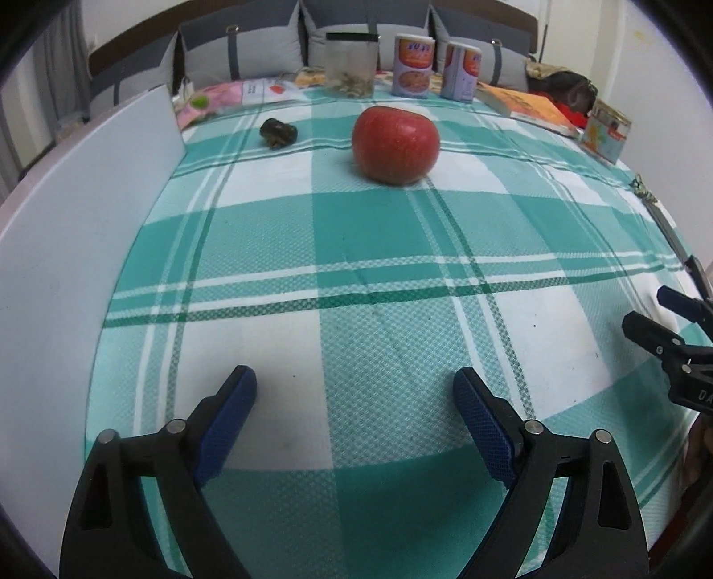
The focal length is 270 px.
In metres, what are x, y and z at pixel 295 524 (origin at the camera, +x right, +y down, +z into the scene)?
(-0.023, 0.091, 0.079)

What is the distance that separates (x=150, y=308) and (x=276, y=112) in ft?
1.078

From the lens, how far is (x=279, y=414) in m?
0.107

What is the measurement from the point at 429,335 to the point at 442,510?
8.2 cm

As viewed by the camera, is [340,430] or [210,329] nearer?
[340,430]

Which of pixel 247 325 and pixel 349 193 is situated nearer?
pixel 247 325

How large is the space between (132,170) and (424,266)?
241 mm

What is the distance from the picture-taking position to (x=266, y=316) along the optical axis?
5.27 inches

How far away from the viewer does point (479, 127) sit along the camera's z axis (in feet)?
0.989

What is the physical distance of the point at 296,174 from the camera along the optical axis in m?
0.209

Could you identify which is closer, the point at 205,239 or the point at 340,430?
the point at 340,430

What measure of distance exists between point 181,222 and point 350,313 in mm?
154

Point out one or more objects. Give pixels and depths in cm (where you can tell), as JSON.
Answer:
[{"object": "green-and-white checked cloth", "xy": [357, 250], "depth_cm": 15.9}, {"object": "red apple", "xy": [395, 145], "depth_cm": 16.5}, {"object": "small dark fruit", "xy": [279, 132], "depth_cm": 22.7}, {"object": "white box wall", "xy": [67, 232]}]

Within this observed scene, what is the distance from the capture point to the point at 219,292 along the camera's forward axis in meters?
0.142

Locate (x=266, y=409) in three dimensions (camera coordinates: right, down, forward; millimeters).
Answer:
(-37, 49, 108)

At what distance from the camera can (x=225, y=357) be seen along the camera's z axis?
0.121m

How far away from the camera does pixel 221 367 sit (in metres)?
0.118

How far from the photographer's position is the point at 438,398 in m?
0.110
